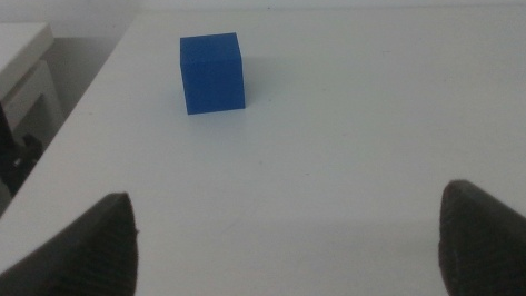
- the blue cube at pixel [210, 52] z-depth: 0.44m
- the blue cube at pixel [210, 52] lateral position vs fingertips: Left by 0.06m
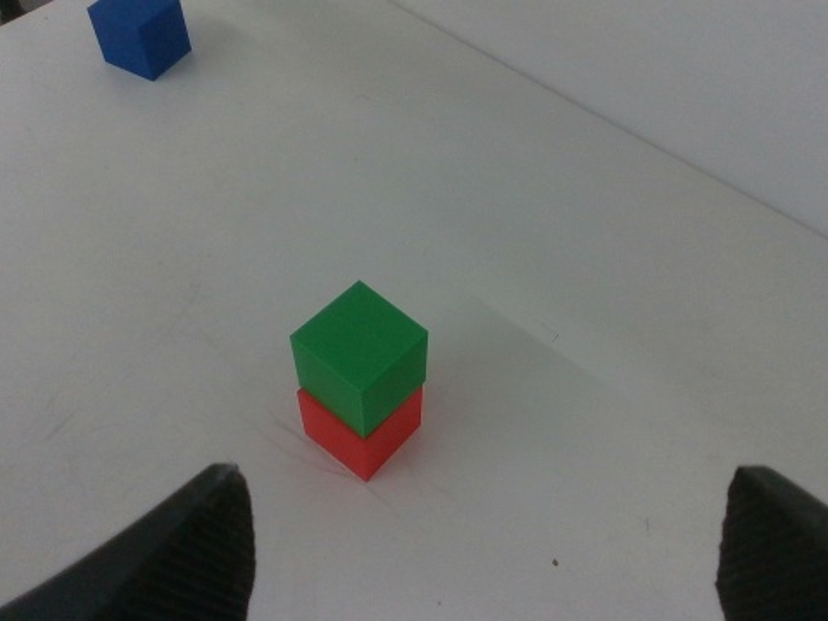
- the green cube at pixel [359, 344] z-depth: 0.38m
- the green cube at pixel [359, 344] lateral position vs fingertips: Left by 0.05m
